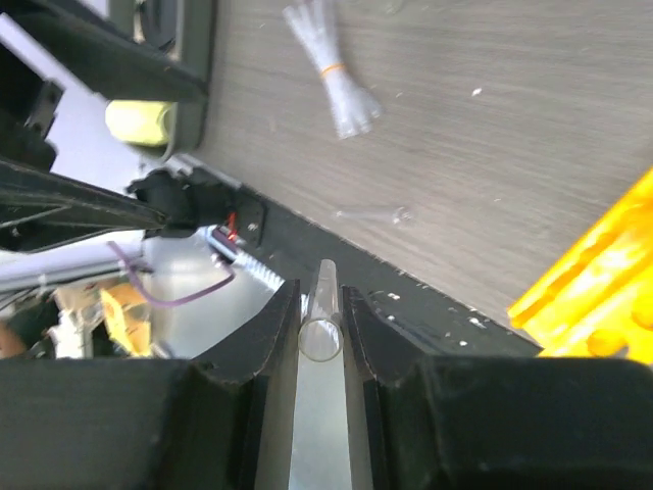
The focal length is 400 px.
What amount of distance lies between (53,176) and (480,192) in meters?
0.322

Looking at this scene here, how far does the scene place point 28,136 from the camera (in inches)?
7.67

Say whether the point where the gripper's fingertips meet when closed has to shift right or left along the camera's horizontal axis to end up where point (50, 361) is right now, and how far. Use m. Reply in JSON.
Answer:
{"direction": "left", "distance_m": 0.021}

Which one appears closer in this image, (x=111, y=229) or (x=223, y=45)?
(x=111, y=229)

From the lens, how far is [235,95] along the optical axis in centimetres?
58.2

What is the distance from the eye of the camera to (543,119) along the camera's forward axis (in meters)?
0.317

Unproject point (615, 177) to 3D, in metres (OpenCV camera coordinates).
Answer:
(0.212, -0.050, 0.291)

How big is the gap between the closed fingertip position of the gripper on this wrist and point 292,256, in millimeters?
406

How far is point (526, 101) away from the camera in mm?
323

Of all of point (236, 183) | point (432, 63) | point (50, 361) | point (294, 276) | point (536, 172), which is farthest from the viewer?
point (236, 183)

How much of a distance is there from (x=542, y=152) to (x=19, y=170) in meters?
0.341

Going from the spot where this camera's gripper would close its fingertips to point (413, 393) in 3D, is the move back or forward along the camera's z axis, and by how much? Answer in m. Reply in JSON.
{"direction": "back", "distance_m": 0.115}

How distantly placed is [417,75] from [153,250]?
0.694 metres

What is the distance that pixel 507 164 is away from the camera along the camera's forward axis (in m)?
0.342

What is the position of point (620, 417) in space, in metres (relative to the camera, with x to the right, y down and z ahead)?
(0.023, 0.013, 0.031)

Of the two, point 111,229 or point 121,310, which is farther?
point 121,310

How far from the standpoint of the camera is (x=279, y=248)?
1.870ft

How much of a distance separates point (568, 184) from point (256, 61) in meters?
0.416

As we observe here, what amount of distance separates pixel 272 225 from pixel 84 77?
1.230 feet

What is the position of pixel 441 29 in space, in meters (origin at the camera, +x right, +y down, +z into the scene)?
(0.103, -0.196, 0.361)

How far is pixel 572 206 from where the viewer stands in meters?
0.313

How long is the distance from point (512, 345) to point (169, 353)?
2.509 ft

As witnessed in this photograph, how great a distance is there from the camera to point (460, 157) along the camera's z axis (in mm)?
369

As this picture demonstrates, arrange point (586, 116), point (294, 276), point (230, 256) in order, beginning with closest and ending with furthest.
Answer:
point (586, 116)
point (294, 276)
point (230, 256)

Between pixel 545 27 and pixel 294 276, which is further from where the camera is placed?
pixel 294 276

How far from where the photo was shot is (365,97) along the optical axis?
1.370ft

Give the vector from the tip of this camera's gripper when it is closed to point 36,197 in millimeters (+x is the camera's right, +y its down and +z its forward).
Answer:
(-114, -37, 8)
